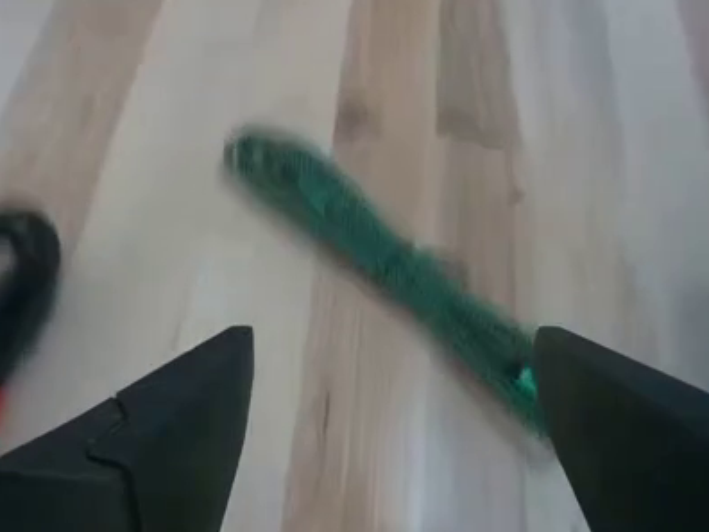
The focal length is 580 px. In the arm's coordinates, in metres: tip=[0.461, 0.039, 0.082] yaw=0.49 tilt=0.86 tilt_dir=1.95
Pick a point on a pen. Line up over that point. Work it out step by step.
Pen: pixel (382, 266)
Spot straight below the gripper: (336, 437)
Error right in the image ≈ 0.015 m
Error up in the image ≈ 0.059 m
Image right, in the arm's axes = (cos(yaw), sin(yaw)) = (cos(0.49), sin(0.49)) = (0.882, 0.471)
Image up, in the arm's axes = (-sin(yaw), cos(yaw)) = (-0.471, 0.882)
Move = error right × image right + error up × image up = 0.015 × (0.882, 0.471) + 0.059 × (-0.471, 0.882) = (-0.015, 0.059) m
Target = tip + move = (0.461, 0.039) + (-0.015, 0.059) = (0.446, 0.098) m
Distance to move = √((-0.015)² + 0.059²) = 0.061 m
Lined up to begin with (within 0.02 m)? 0.061 ≥ 0.02, so no
